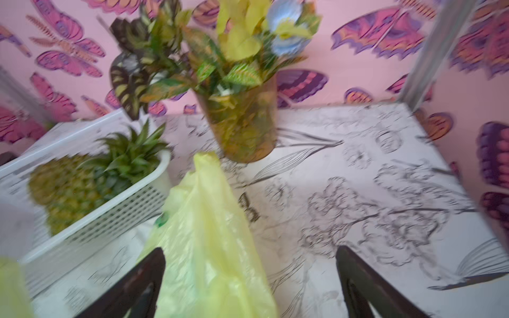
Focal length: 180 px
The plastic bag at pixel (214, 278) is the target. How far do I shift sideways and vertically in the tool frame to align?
Left: 4.3 centimeters, then down: 12.8 centimeters.

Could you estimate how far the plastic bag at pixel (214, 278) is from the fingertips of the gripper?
Roughly 15.0 centimeters.

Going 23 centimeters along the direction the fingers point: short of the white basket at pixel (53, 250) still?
No.

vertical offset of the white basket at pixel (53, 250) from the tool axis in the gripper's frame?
Down: 14.0 centimeters.

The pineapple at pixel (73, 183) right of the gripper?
No.

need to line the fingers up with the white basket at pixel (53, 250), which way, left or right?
Left.

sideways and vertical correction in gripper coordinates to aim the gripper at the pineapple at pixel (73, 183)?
Left: 27.8 centimeters, then down: 7.3 centimeters.

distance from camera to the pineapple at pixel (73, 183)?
Roughly 27.9 centimeters.

